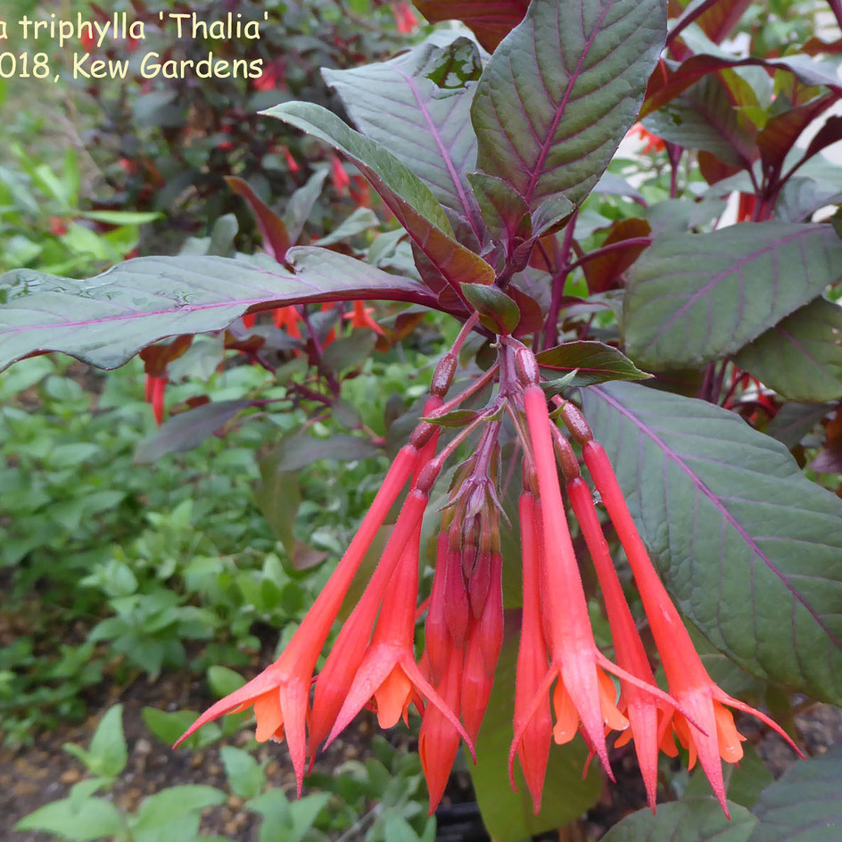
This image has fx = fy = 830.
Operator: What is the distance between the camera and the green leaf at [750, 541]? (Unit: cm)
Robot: About 15.7 cm.
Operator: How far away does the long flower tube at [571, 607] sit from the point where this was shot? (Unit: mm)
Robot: About 134 mm.
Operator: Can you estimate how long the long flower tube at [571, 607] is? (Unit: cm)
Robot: About 6.6 cm.
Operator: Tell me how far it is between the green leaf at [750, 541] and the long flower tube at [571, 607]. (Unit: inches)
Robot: About 1.7 in.
